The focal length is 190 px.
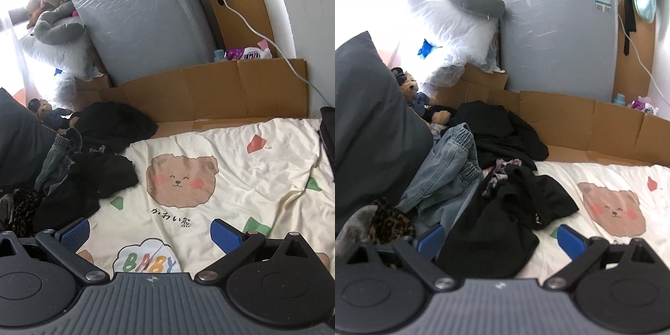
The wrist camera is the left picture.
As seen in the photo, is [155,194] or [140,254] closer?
[140,254]

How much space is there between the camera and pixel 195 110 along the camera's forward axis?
0.736 metres

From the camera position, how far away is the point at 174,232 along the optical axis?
40.7 cm

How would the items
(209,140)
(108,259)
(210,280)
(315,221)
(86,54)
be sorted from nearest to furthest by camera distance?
(210,280)
(315,221)
(108,259)
(209,140)
(86,54)

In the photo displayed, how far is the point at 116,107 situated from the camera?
0.818 meters

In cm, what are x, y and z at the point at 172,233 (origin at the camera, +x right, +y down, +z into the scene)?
(1.2, 14.5, 40.4)

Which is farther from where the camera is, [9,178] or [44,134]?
[44,134]

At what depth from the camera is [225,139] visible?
1.902ft

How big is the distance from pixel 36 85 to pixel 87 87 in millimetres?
301

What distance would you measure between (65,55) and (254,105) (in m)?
0.806

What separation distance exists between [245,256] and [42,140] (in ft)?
2.798

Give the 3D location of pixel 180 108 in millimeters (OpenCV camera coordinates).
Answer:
(53, -241, 760)

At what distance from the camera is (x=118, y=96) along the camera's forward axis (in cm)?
82.5

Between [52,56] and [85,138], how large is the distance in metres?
0.448

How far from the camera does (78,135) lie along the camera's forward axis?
2.341 ft

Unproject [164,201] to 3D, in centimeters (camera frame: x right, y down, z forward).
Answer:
(-0.8, 8.6, 48.1)

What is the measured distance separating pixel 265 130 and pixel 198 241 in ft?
1.311

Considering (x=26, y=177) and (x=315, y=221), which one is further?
(x=26, y=177)

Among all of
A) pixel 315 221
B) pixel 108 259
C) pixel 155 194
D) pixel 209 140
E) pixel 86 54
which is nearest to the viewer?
pixel 315 221

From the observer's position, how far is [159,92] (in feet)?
2.441

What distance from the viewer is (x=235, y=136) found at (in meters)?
0.578

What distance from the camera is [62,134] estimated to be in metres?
0.647

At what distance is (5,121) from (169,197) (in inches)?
28.55
